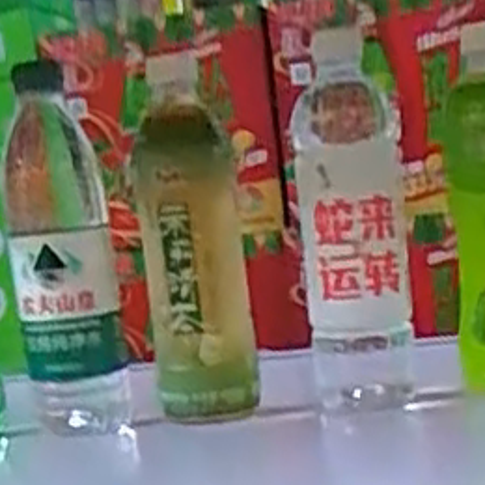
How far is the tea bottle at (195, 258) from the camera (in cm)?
69.6
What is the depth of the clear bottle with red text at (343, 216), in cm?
67.9
